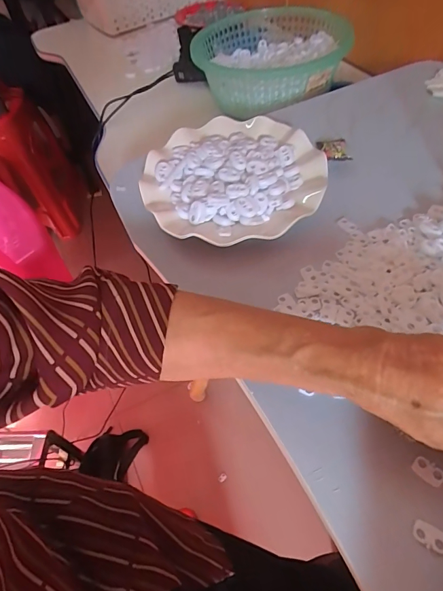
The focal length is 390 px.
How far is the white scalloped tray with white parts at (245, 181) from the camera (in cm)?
38.6
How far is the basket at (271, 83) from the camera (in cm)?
56.8
